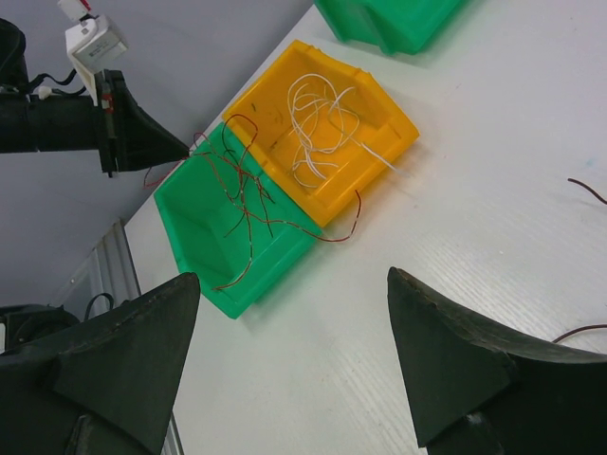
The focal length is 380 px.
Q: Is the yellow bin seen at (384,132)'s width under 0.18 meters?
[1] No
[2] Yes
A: 2
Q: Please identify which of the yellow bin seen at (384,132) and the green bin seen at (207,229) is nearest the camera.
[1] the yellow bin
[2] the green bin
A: 1
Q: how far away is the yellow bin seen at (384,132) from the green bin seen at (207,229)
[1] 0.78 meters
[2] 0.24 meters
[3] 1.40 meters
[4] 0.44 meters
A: 2
